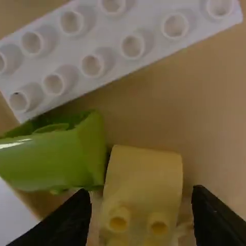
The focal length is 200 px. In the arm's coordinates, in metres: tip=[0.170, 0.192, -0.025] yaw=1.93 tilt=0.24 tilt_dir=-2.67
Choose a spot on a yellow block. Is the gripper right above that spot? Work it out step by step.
Yellow block: at (144, 171)
Spot straight below the gripper: (142, 197)
Offset right in the image ≈ 0.002 m
Offset up in the image ≈ 0.019 m
Image right, in the arm's axes = (cos(yaw), sin(yaw)) = (cos(1.93), sin(1.93)) = (-0.352, 0.936)
Image up, in the arm's axes = (-sin(yaw), cos(yaw)) = (-0.936, -0.352)
Move = offset right × image right + offset up × image up = 0.002 × (-0.352, 0.936) + 0.019 × (-0.936, -0.352) = (-0.018, -0.005) m
Target = tip + move = (0.170, 0.192) + (-0.018, -0.005) = (0.152, 0.187) m
Length of the move = √((-0.018)² + (-0.005)²) = 0.019 m
Lined up (within 0.02 m)? 0.019 < 0.02, so yes
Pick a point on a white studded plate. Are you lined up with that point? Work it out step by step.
White studded plate: at (111, 46)
Spot straight below the gripper: (142, 197)
Offset right in the image ≈ -0.011 m
Offset up in the image ≈ 0.067 m
Image right, in the arm's axes = (cos(yaw), sin(yaw)) = (cos(1.93), sin(1.93)) = (-0.352, 0.936)
Image up, in the arm's axes = (-sin(yaw), cos(yaw)) = (-0.936, -0.352)
Move = offset right × image right + offset up × image up = -0.011 × (-0.352, 0.936) + 0.067 × (-0.936, -0.352) = (-0.059, -0.034) m
Target = tip + move = (0.170, 0.192) + (-0.059, -0.034) = (0.111, 0.158) m
Length of the move = √((-0.059)² + (-0.034)²) = 0.068 m
Lined up (within 0.02 m)? 0.068 ≥ 0.02, so no
